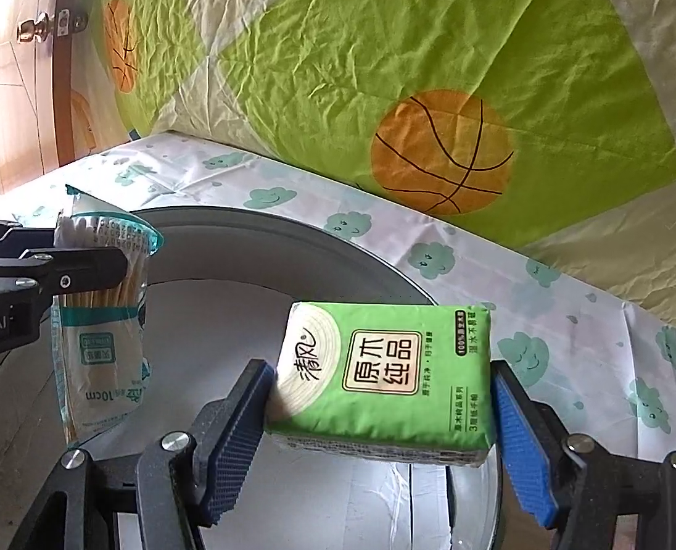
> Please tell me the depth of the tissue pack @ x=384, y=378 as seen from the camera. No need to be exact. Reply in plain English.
Roughly 11 cm from the viewpoint.
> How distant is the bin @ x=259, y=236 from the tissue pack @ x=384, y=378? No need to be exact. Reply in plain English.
approx 16 cm
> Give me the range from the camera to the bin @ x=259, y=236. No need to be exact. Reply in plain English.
The depth is 24 cm.
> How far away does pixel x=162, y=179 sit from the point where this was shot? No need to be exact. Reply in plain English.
The camera is 41 cm from pixel x=162, y=179.
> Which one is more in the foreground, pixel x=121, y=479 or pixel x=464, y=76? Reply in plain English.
Pixel x=121, y=479 is in front.
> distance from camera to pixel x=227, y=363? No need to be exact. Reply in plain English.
Roughly 21 cm from the viewpoint.
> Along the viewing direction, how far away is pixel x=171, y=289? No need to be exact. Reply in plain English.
About 25 cm.
